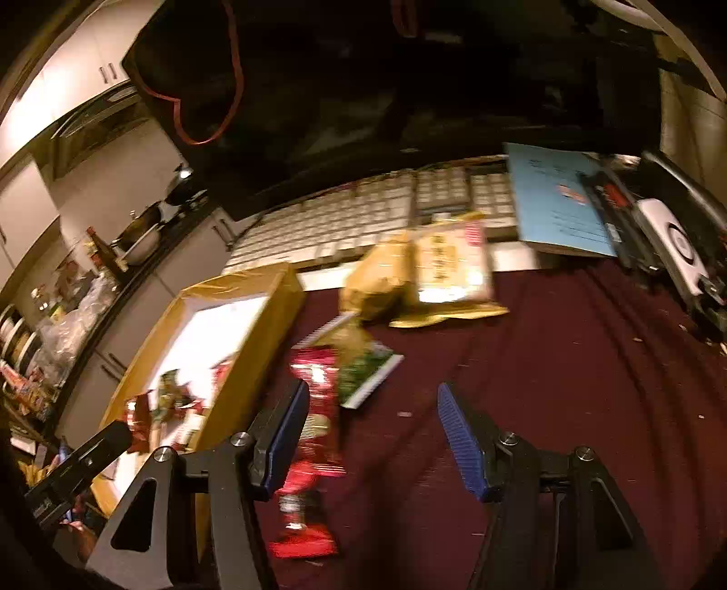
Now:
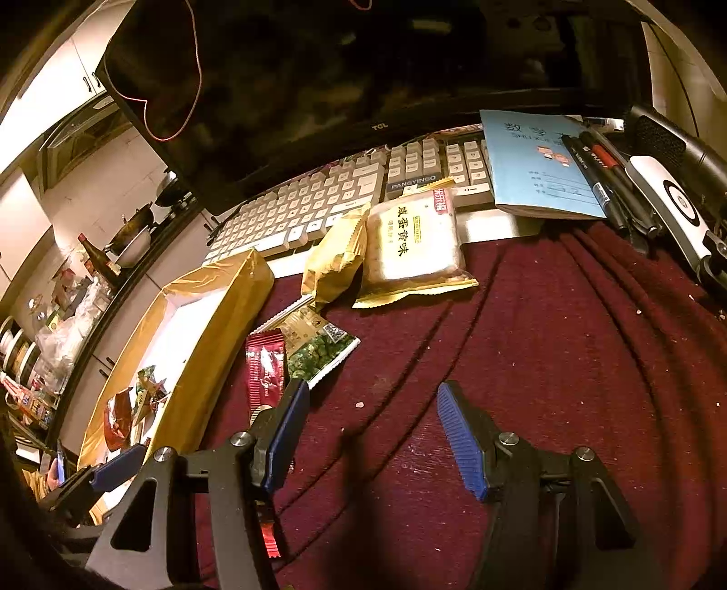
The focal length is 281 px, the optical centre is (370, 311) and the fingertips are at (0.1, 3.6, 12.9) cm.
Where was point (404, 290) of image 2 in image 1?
[441, 313]
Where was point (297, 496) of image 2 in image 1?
[341, 504]
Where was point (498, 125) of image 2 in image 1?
[522, 160]
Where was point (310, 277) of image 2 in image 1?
[352, 295]
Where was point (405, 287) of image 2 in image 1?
[442, 311]
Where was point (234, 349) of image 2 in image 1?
[270, 359]
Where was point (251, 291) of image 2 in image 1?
[286, 302]
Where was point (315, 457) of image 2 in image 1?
[360, 465]
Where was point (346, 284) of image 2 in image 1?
[387, 304]
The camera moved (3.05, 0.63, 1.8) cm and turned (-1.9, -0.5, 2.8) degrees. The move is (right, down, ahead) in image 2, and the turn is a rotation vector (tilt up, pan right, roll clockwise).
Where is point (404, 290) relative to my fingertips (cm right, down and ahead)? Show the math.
Match in image 1: (441, 313)
Lens distortion: small
Without the rotation = (441, 313) rotated by (1.9, 0.5, -2.8) degrees = (443, 300)
Shift in x = 443 - 404 = 39 px
Pixels from centre = 443 - 370 = 73 px
Depth = (focal length * move right - pixels from centre * move ahead) / shift = (281 * 3.05 - 73 * 1.8) / 39 = (857.05 - 131.4) / 39 = 725.65 / 39 = 18.6 cm
Right of the camera = (x - centre x) * depth / focal length = (404 - 370) * 18.6 / 281 = 2.3 cm
Down from the camera = (y - centre y) * depth / focal length = (290 - 311) * 18.6 / 281 = -1.4 cm
From the fingertips = (right, down, depth) - fingertips = (2.3, -1.4, 18.6) - (0.1, 3.6, 12.9) = (2.2, -5.0, 5.7) cm
Would the fingertips close on that exact spot? no
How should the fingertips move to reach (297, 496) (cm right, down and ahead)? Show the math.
Match in image 1: (341, 504)
Lens distortion: too large to triangulate
Depth: about 12.1 cm
Right of the camera: about -3.9 cm
Down from the camera: about 9.8 cm
From the fingertips = (right, down, depth) - fingertips = (-3.9, 9.8, 12.1) - (0.1, 3.6, 12.9) = (-4.0, 6.2, -0.8) cm
Would the fingertips close on that exact spot? no
